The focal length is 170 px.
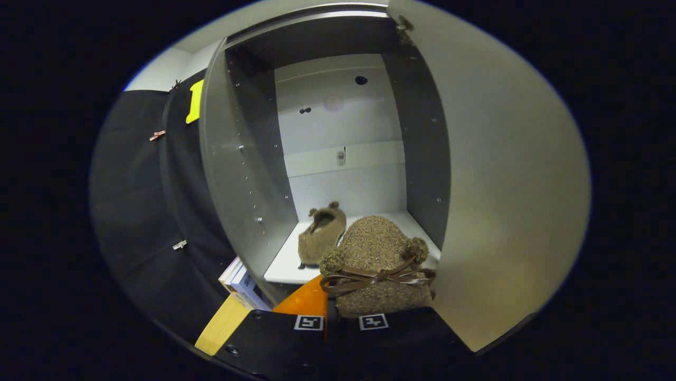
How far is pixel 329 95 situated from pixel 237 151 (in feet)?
1.092

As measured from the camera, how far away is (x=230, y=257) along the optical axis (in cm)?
68.9

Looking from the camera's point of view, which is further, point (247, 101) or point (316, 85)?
point (316, 85)

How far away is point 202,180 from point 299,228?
56.6 centimetres

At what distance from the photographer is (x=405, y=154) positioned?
446 mm

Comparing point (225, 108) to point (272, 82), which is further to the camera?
point (272, 82)

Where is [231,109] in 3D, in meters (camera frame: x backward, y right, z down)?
(-0.236, -0.207, -0.190)

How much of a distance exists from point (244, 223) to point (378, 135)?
1.363ft

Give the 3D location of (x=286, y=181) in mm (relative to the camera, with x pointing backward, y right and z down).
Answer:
(-493, -163, -55)

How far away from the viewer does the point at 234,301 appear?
497mm

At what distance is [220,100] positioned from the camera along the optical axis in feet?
0.657

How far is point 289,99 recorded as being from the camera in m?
0.435

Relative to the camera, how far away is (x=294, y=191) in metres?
0.520

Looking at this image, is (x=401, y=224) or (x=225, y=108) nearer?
(x=225, y=108)

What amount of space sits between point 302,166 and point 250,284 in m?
0.427

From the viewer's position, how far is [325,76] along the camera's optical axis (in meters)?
0.405

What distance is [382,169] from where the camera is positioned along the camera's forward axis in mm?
481

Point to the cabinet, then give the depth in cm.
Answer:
(248, 175), 29.8 cm
